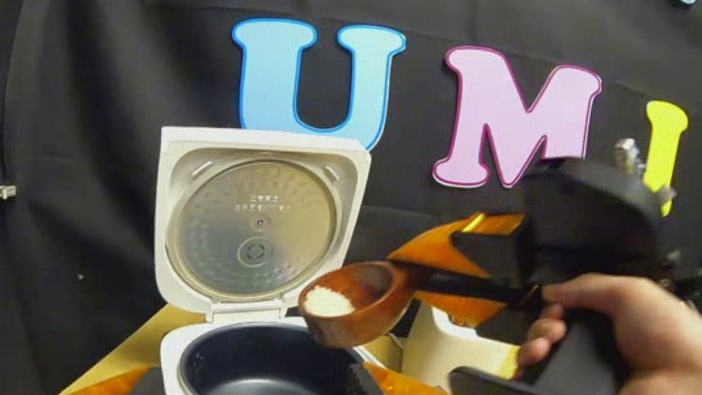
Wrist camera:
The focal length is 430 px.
### Point (435, 20) is how far from the camera? In meters, please. Leave out the unit.
0.741

### Compared with point (253, 143), is point (572, 98) closer to the camera? (Y/N)
N.

### Compared with point (248, 162), is point (199, 118) farther from the camera? (Y/N)
Y.

